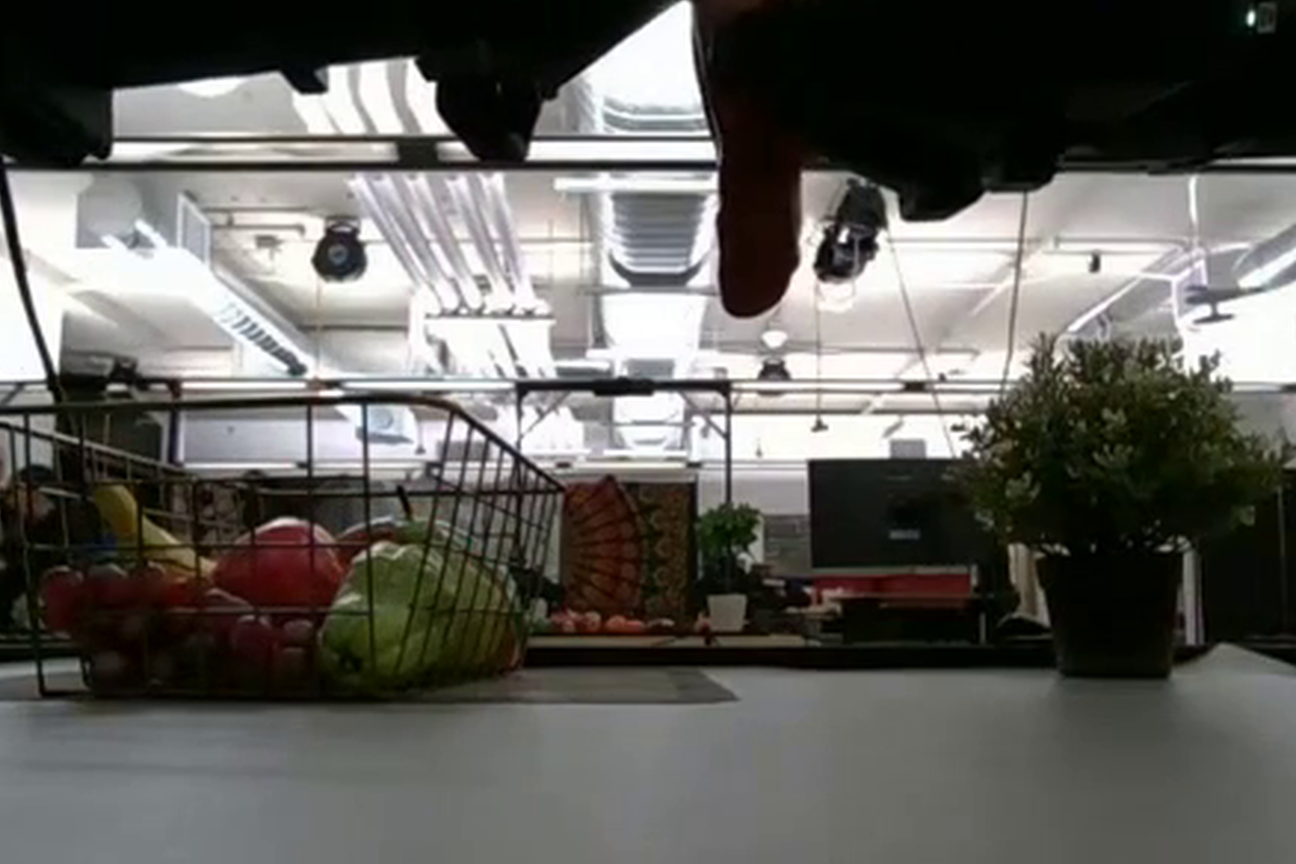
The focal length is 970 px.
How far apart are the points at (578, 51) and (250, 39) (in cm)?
9.8
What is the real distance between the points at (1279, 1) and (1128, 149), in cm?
4.6
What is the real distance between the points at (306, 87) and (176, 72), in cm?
3.7
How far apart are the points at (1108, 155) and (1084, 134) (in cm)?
2.7
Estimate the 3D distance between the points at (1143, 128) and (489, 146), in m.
0.217
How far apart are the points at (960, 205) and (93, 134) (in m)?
0.281
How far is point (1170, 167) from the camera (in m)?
0.292
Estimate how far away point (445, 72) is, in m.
0.304
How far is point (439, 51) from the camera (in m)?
0.293
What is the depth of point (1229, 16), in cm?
24.6
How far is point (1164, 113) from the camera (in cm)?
25.9
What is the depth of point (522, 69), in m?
0.321
